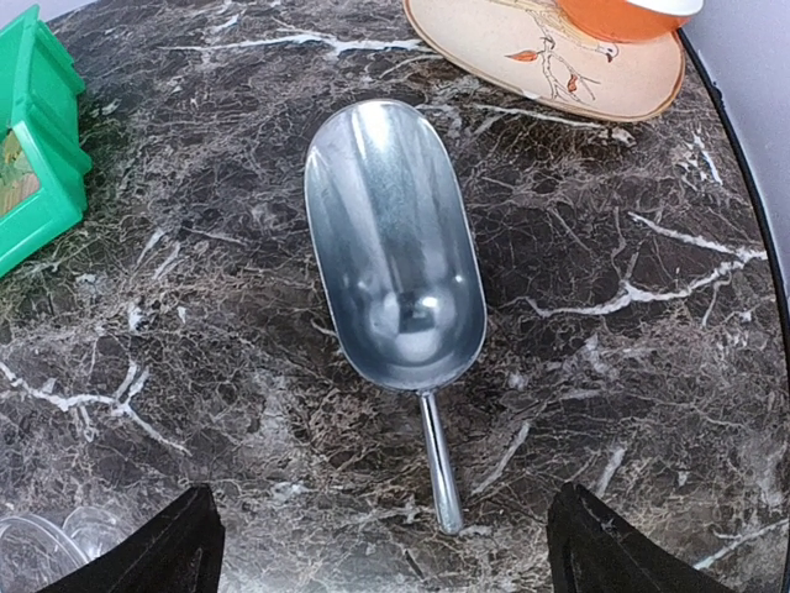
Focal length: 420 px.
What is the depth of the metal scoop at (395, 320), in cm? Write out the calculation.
True size ≈ 5.7 cm
Endpoints: (338, 335), (483, 299)
Size in pixels = √((483 − 338)² + (335 − 299)²) = 149 px
Depth = focal length × true size / size in pixels = 420 × 5.7 / 149 = 16.1 cm
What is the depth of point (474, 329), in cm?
16.0
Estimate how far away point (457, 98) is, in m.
0.23
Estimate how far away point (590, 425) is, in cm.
18.0
